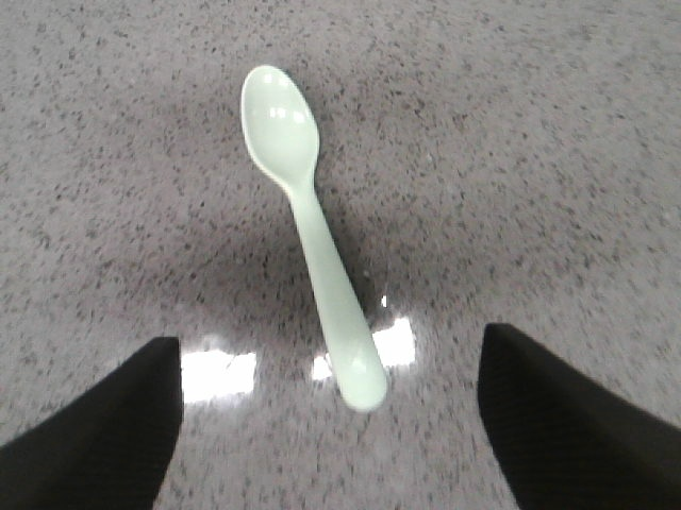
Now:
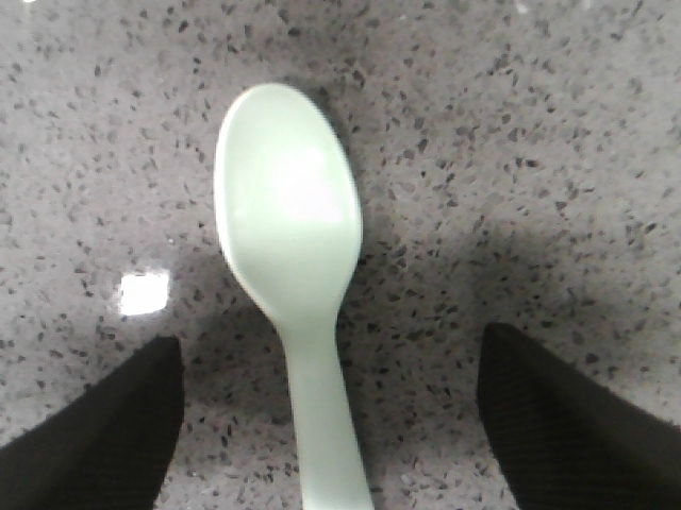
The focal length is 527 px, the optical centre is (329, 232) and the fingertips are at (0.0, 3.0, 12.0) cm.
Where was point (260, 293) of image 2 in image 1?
[265, 164]
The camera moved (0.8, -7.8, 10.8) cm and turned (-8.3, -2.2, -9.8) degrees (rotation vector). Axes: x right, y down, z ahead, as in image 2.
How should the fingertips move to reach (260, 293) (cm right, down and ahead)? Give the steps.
Same point in image 1: (265, 164)
Lens distortion: small
Corrected for the turn = (265, 164) rotated by (8.3, 2.2, 9.8) degrees = (303, 77)
Shift in y = 77 - 293 = -216 px
Pixels from centre = 77 - 232 = -155 px
Depth = (focal length * move down - pixels from centre * move ahead) / shift = (527 * (-7.8) - (-155) * 10.8) / (-216) = (-4110.6 - (-1674)) / (-216) = -2436.6 / (-216) = 11.3 cm
Right of the camera = (x - centre x) * depth / focal length = (260 - 329) * 11.3 / 527 = -1.5 cm
Down from the camera = (y - centre y) * depth / focal length = (293 - 232) * 11.3 / 527 = 1.3 cm
Offset = (right, down, depth) - fingertips = (-1.5, 1.3, 11.3) - (0.0, 3.0, 12.0) = (-1.5, -1.7, -0.7) cm
Between the fingers? no
